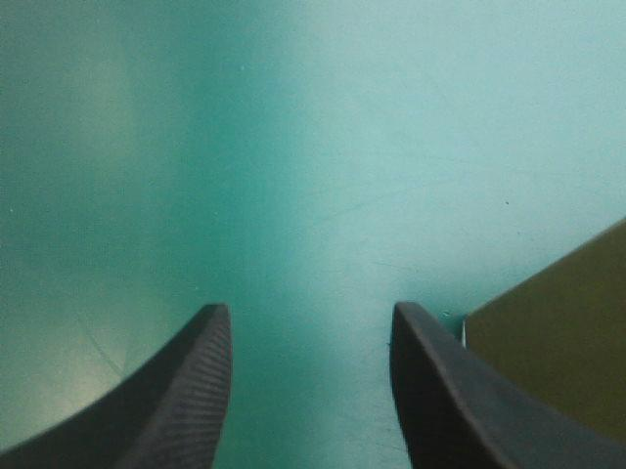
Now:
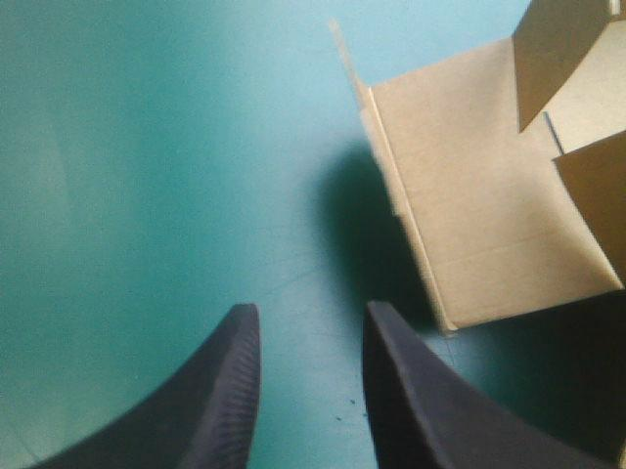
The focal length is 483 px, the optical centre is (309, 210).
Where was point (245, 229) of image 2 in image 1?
[305, 153]
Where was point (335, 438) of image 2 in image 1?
hidden
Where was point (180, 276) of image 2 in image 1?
[238, 196]
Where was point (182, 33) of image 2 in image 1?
out of view
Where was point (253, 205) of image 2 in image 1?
[313, 129]
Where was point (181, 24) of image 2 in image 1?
out of view
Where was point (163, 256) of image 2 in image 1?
[222, 176]
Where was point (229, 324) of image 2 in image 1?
on the gripper
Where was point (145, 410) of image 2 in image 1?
on the gripper
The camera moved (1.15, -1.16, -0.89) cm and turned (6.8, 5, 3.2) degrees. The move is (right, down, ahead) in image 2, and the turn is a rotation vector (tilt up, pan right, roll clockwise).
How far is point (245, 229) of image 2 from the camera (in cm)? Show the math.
Match in image 1: (305, 153)
Lens distortion: small
Without the rotation = (305, 153) rotated by (-6.8, -5, -3.2) degrees = (261, 212)
Disparity in y = 212 - 229 = -17 px
Pixels from centre = 212 - 210 = 2 px
Depth = (focal length * move down - pixels from centre * move ahead) / disparity = (483 * (-1.16) - 2 * (-0.89)) / (-17) = (-560.28 - (-1.78)) / (-17) = -558.5 / (-17) = 32.9 cm
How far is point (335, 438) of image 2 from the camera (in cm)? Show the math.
Match in image 1: hidden, so can't triangulate
Depth by eye ≈ 29.3 cm
